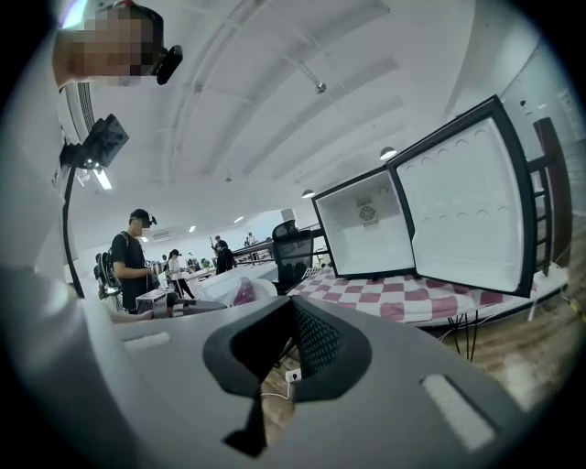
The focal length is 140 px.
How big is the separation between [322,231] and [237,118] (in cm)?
321.7

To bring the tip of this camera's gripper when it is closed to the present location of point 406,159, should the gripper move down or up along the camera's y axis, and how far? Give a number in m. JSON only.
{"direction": "up", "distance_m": 0.301}

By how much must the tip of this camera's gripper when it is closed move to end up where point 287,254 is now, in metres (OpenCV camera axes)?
(-0.048, 0.168, 1.304)

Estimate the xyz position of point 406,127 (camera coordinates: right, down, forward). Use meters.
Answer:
(3.537, -3.294, 2.991)

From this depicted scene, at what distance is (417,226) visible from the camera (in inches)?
15.65

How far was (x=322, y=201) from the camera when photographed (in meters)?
0.74

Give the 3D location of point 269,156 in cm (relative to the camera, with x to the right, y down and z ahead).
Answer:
(-75.3, -244.3, 406.5)

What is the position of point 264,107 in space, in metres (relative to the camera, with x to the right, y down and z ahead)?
(-0.610, -2.626, 2.295)

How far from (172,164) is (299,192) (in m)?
4.78

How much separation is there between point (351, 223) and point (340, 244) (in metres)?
0.15

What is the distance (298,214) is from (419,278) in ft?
19.00

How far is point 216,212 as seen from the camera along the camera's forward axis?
15.203 feet

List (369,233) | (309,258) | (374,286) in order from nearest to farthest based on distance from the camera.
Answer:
(374,286), (369,233), (309,258)

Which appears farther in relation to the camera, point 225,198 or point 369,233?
point 225,198

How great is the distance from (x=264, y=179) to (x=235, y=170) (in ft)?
3.97

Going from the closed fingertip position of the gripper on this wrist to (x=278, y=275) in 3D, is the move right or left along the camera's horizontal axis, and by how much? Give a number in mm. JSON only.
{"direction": "left", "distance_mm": 150}

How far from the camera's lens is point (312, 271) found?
1.06 meters

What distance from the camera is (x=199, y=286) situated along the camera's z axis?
1.46 m

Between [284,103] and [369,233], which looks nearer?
[369,233]

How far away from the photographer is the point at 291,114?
272.9 centimetres

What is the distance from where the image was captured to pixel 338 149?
424.4 centimetres

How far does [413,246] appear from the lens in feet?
1.32

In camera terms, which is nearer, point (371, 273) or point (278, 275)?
point (371, 273)

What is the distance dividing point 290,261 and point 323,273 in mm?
496

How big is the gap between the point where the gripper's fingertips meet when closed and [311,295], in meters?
0.66

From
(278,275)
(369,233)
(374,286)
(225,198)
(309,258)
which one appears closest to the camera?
(374,286)

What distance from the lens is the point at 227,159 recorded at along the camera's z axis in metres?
3.55
